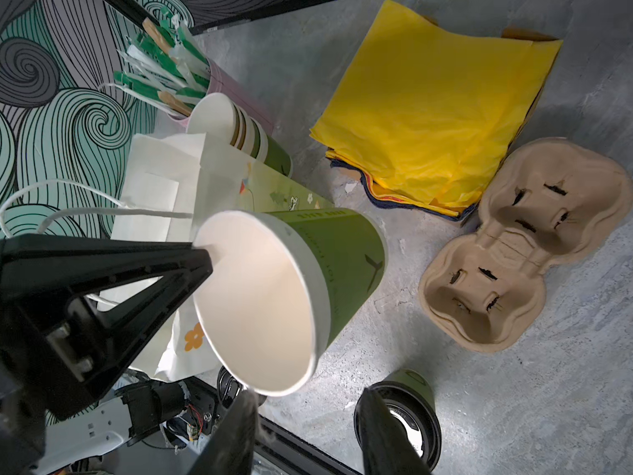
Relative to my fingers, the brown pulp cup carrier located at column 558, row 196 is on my right.
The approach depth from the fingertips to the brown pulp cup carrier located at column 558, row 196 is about 23 centimetres.
